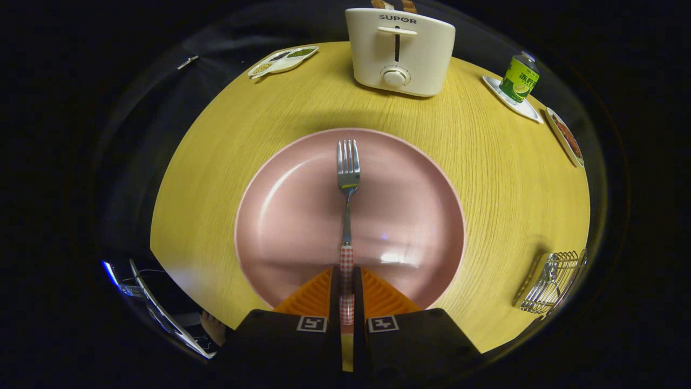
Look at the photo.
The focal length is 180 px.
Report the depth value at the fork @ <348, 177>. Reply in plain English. Measured from the camera, the fork @ <348, 177> is 6.5 in away.
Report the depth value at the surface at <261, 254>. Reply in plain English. Measured from the camera, the surface at <261, 254> is 5.9 in away.
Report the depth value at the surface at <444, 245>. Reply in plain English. Measured from the camera, the surface at <444, 245> is 5.4 in away.
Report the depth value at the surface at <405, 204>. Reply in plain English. Measured from the camera, the surface at <405, 204> is 6.1 in away.
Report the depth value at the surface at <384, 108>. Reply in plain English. Measured from the camera, the surface at <384, 108> is 7.7 in away.
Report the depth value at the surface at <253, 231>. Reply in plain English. Measured from the camera, the surface at <253, 231> is 6.0 in away.
